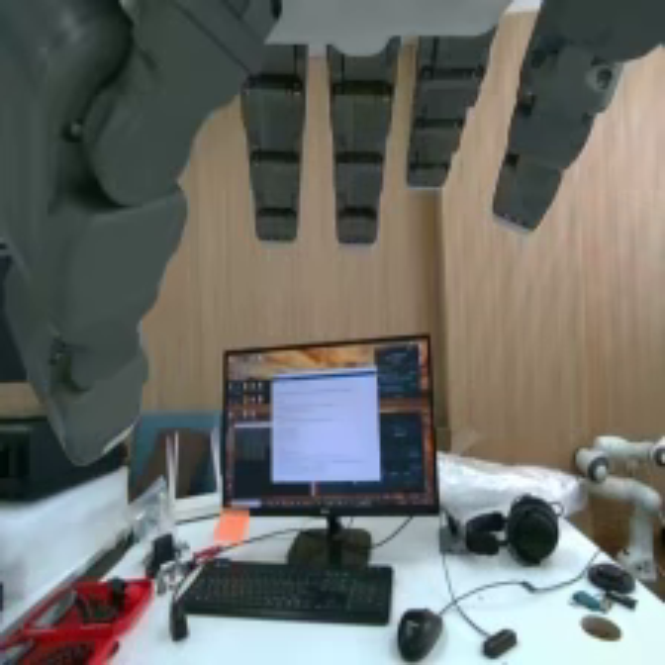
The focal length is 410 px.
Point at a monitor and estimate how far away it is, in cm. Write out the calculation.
Position in the image: (345, 428)
Opposite edges: (223, 447), (433, 431)
Span in the image = √((433 - 223)² + (447 - 431)²) = 211 px
Physical span ≈ 52.5 cm
Distance = focal length × physical span / span in the image = 410 × 52.5 / 211 = 102.0 cm
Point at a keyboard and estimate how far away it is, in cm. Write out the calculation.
Position in the image: (363, 598)
Opposite edges: (188, 588), (390, 597)
Span in the image = √((390 - 188)² + (597 - 588)²) = 202 px
Physical span ≈ 42.5 cm
Distance = focal length × physical span / span in the image = 410 × 42.5 / 202 = 86.3 cm
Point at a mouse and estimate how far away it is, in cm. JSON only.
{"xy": [420, 630], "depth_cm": 66.6}
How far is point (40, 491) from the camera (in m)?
0.982
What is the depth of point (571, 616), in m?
0.725
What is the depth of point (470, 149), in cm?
249.2
